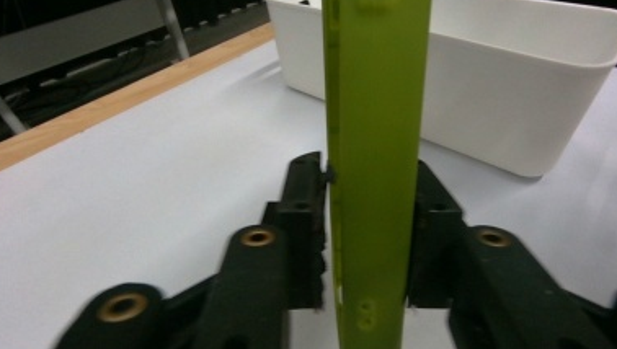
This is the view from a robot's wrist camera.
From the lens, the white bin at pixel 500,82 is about 0.22 m away.
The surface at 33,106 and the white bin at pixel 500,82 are 2.06 m apart.
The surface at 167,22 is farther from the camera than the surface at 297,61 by 1.30 m.
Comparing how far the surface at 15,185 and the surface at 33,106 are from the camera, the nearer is the surface at 15,185.
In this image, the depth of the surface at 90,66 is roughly 1.96 m.
